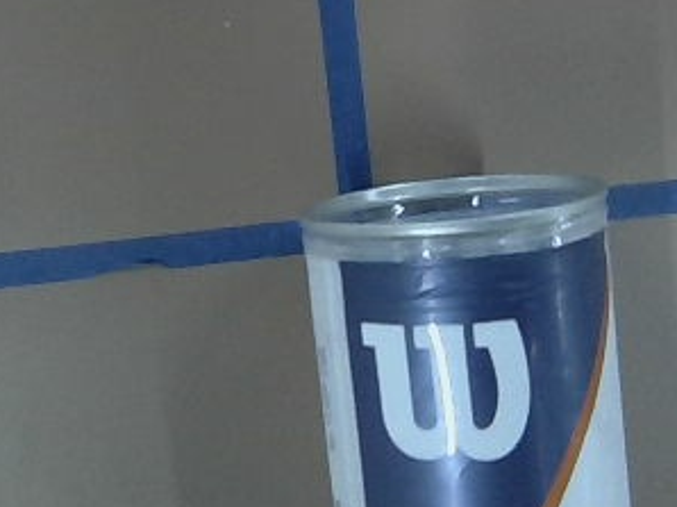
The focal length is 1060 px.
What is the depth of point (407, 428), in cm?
23.3
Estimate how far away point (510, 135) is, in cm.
29.6
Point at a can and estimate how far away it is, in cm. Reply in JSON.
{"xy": [462, 292], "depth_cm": 22.4}
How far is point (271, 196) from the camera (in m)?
0.294
